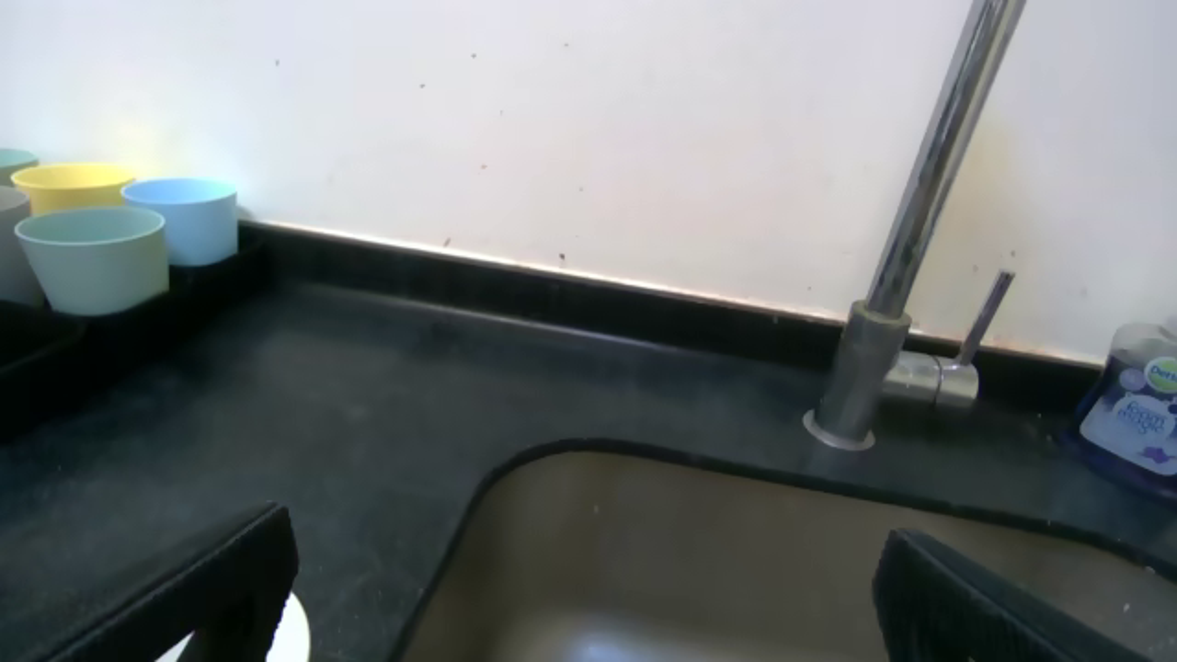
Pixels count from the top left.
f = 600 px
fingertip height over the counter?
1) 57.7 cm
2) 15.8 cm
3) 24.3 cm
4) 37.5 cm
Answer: 2)
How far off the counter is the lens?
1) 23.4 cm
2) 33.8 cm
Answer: 1)
